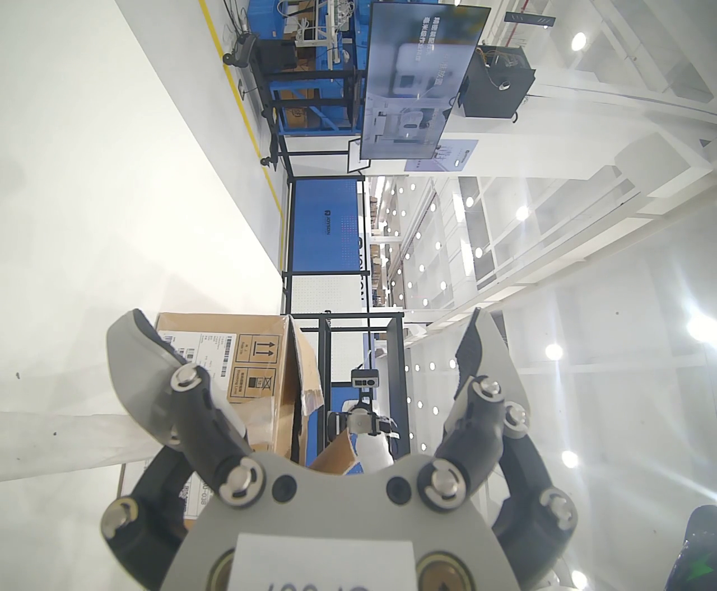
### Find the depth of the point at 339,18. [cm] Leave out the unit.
222

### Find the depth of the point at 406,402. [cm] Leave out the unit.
106

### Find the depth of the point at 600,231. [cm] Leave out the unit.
364

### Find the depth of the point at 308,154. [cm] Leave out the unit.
340

